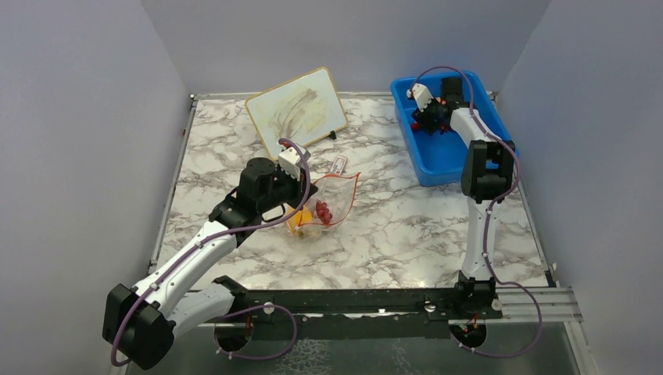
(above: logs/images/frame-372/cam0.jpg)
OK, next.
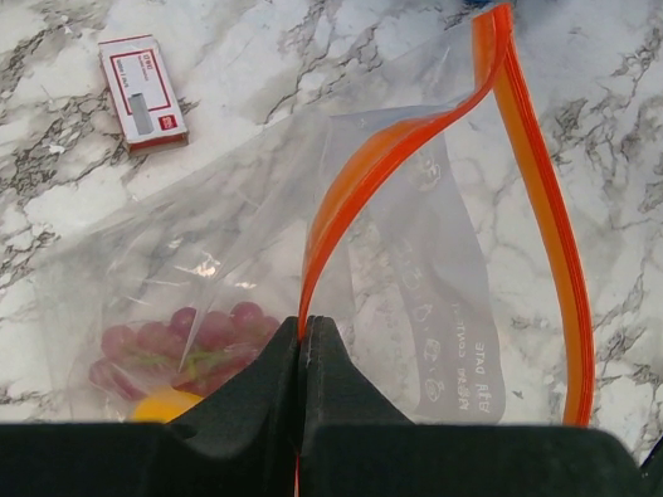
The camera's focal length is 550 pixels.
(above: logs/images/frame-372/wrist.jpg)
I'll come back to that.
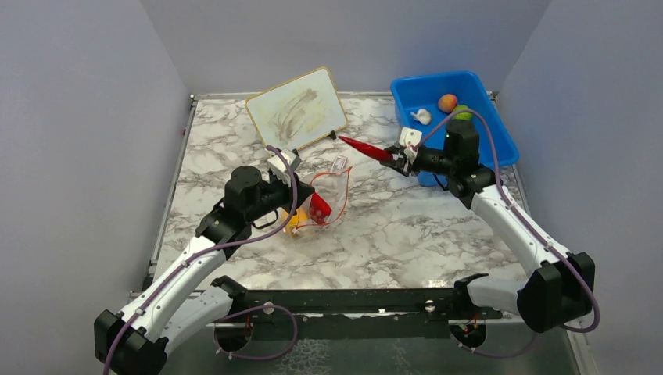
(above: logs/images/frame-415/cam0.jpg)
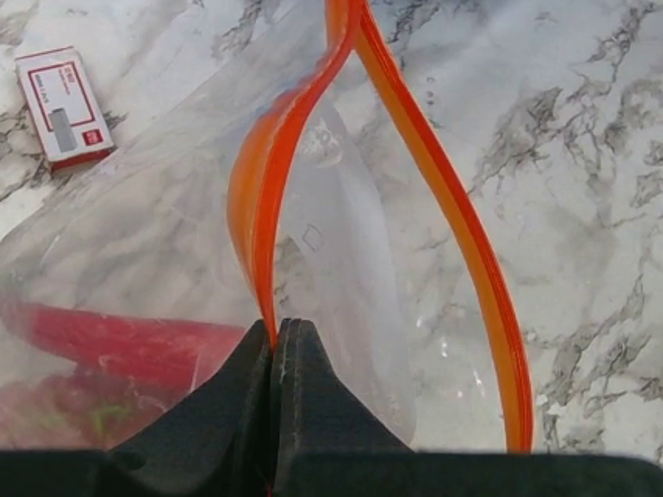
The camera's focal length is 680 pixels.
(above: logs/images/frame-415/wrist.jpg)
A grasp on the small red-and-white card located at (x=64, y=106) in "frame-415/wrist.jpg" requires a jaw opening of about 0.038 meters.
